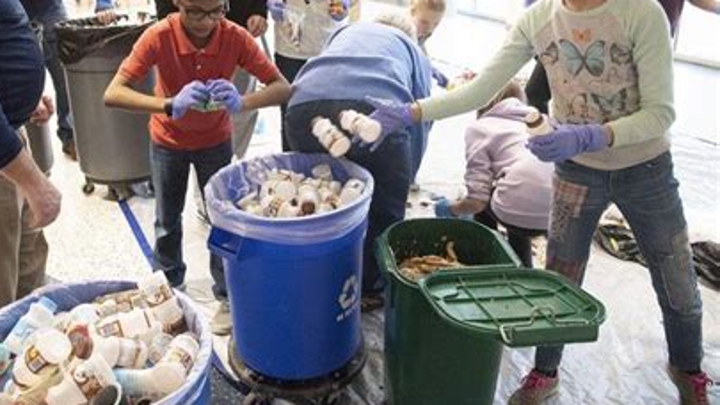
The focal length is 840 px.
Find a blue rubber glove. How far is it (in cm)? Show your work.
Position in the image: (568, 142)
Edges: (528, 148), (605, 135)
Size in pixels = √((605 - 528)² + (148 - 135)²) = 78 px
True size ≈ 20.6 cm
Depth = focal length · true size / size in pixels = 840 · 20.6 / 78 = 221.8 cm
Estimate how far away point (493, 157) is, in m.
3.135
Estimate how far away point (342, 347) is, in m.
2.625
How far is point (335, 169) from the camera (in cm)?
276.5
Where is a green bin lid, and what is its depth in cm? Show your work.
Position in the image: (514, 304)
Edges: (422, 290), (603, 318)
Size in pixels = √((603 - 422)² + (318 - 290)²) = 183 px
True size ≈ 46.4 cm
Depth = focal length · true size / size in pixels = 840 · 46.4 / 183 = 213.0 cm
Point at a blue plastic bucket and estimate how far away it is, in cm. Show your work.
Position in the image: (290, 272)
Edges: (271, 155), (310, 377)
Size in pixels = √((310 - 271)² + (377 - 155)²) = 225 px
True size ≈ 66.6 cm
Depth = focal length · true size / size in pixels = 840 · 66.6 / 225 = 248.6 cm
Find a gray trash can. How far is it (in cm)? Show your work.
Position in the image: (91, 118)
Edges: (89, 18), (121, 198)
Size in pixels = √((121 - 89)² + (198 - 18)²) = 183 px
True size ≈ 84.0 cm
Depth = focal length · true size / size in pixels = 840 · 84.0 / 183 = 385.6 cm
